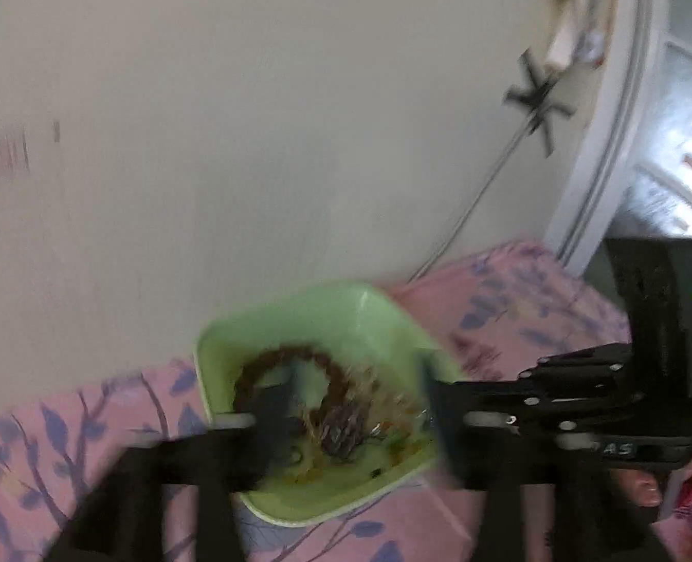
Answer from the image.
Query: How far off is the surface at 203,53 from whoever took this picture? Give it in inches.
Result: 4.9 in
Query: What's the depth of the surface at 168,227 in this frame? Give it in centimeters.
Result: 17.9 cm
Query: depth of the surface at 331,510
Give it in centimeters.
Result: 13.7 cm
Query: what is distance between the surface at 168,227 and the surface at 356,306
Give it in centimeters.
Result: 18.2 cm
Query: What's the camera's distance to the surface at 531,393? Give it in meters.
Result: 0.144 m
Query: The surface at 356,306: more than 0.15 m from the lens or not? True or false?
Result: True
